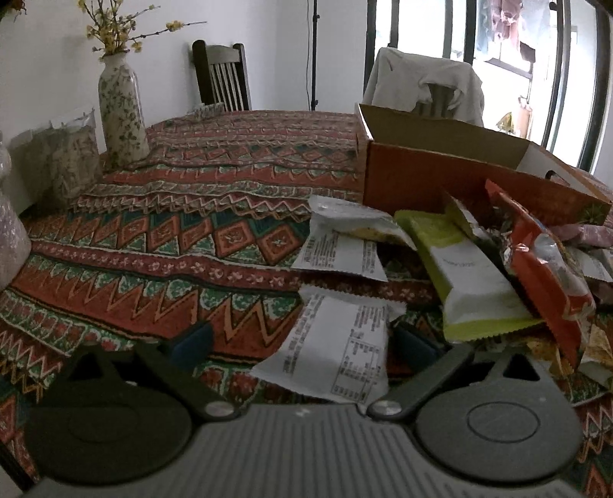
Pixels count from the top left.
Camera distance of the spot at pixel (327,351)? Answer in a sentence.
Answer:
Its depth is about 11.6 cm.
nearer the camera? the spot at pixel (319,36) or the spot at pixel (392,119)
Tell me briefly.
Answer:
Looks like the spot at pixel (392,119).
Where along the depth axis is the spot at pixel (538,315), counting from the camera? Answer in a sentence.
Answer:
The camera is 11.0 cm from the spot at pixel (538,315).
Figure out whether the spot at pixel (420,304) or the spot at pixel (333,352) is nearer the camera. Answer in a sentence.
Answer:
The spot at pixel (333,352) is nearer.
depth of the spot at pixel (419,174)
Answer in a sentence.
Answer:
It's roughly 21.8 cm from the lens.
